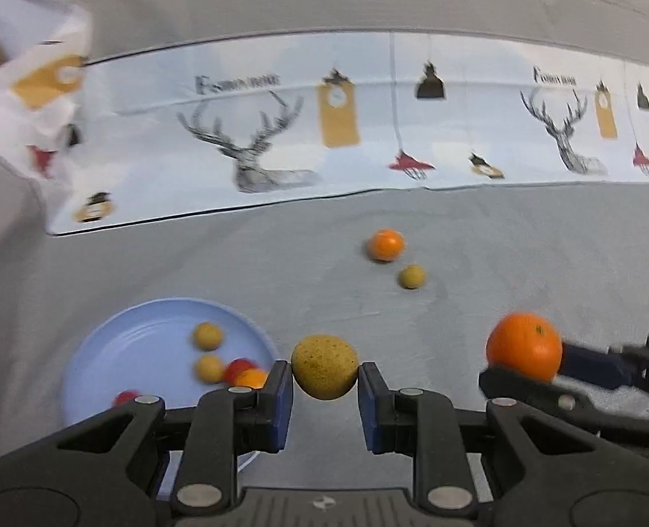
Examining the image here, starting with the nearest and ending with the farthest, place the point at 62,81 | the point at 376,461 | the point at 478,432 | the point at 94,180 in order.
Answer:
the point at 478,432 < the point at 376,461 < the point at 62,81 < the point at 94,180

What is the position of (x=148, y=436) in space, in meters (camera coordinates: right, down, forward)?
(-0.037, 0.036, 0.079)

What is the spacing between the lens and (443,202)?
587mm

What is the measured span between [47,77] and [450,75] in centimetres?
63.3

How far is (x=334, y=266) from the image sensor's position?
48.4cm

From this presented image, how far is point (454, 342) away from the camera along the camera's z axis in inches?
16.20

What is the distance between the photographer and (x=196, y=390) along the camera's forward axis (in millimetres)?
348

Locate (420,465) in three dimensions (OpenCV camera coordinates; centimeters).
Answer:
(1.7, 3.7, 7.0)

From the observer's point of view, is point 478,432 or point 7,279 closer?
point 478,432

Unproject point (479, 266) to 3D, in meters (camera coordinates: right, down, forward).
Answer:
(0.189, 0.004, 0.497)

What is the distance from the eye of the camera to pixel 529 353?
0.590 feet

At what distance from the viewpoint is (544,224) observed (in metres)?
0.57

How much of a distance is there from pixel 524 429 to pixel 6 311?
44.4 cm

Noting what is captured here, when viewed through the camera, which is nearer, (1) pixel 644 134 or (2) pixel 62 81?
(2) pixel 62 81

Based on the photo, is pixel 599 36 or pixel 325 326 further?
pixel 599 36

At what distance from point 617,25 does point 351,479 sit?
39.73 inches

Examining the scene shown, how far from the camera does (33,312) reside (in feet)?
1.25

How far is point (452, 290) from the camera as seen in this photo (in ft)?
1.52

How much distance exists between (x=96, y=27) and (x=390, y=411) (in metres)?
0.64

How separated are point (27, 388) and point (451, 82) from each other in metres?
0.74

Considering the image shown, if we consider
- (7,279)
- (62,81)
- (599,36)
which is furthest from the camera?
(599,36)

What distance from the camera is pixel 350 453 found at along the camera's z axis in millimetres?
321

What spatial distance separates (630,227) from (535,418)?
0.70 m
